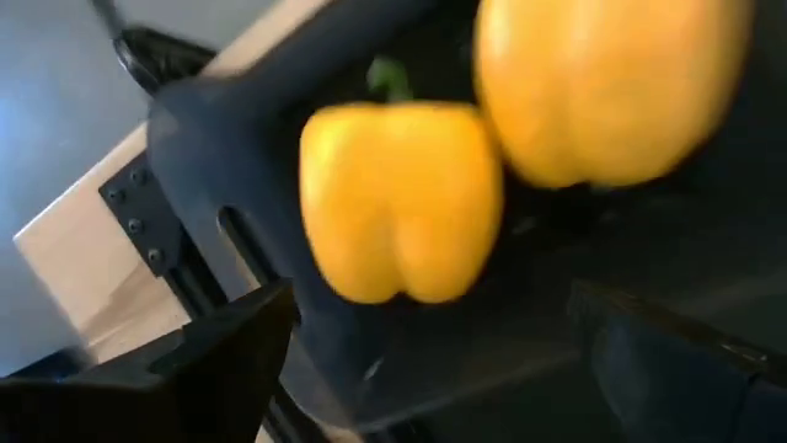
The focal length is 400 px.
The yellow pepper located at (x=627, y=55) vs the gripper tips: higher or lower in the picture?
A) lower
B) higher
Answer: B) higher
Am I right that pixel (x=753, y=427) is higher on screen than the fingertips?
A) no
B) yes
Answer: A) no
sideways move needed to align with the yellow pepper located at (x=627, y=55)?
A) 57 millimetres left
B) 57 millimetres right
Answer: B) 57 millimetres right
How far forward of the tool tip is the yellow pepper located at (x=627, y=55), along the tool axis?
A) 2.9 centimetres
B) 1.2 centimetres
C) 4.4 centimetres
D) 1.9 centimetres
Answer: A) 2.9 centimetres
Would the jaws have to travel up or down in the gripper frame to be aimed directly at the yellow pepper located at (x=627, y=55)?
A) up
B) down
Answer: A) up
